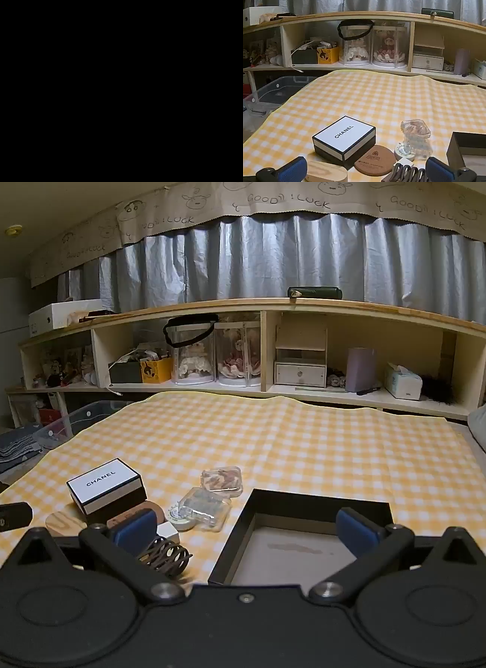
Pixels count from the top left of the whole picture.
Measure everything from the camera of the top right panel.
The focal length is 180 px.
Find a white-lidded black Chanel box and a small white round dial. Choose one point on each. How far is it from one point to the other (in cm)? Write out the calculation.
White-lidded black Chanel box: pixel (344, 138), depth: about 38.5 cm
Small white round dial: pixel (405, 154), depth: about 40.8 cm
Difference across the image: about 14.5 cm
Depth difference = 40.8 - 38.5 = 2.3 cm
Total distance = sqrt(difference across the image^2 + depth difference^2) = sqrt(14.5^2 + 2.3^2) = 14.7 cm
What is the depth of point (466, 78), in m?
0.815
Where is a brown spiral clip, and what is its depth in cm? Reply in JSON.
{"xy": [411, 179], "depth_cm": 31.0}
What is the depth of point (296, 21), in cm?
80.9
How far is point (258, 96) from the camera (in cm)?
80.8
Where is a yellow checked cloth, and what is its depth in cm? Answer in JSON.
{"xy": [391, 97], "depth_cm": 66.2}
